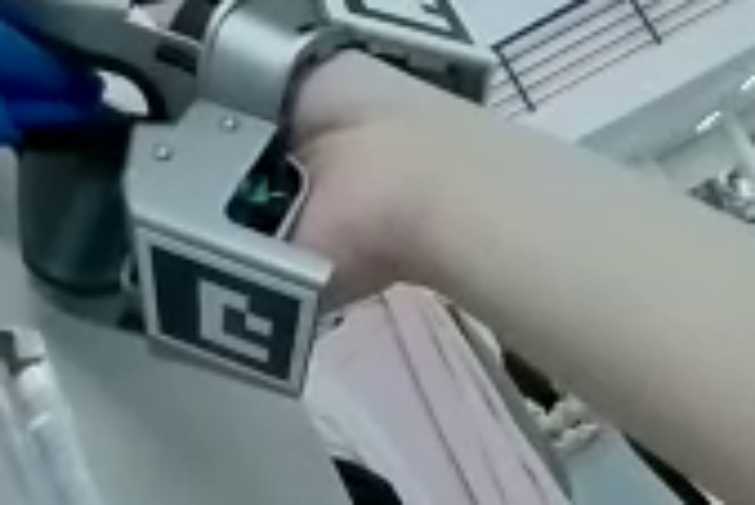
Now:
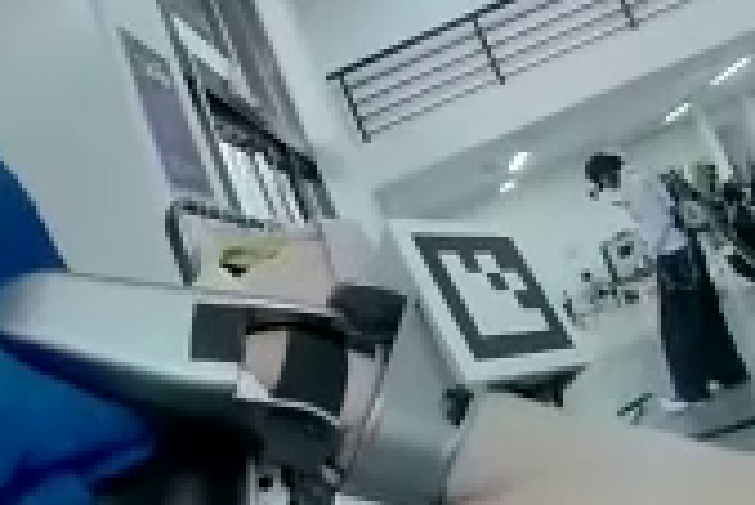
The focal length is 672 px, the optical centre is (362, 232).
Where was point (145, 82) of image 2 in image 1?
hidden
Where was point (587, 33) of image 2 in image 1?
[611, 52]
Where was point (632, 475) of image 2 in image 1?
moved
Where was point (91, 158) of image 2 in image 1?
hidden
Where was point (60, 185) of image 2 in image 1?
hidden
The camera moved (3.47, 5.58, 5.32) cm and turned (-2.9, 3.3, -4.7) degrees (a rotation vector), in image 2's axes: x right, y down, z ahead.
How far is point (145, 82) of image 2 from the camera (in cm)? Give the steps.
Same point in image 1: hidden, so can't triangulate
Depth by eye ≈ 176.1 cm
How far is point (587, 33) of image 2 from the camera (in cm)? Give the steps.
Same point in image 1: (611, 52)
Lens distortion: too large to triangulate
Depth by eye ≈ 572.2 cm
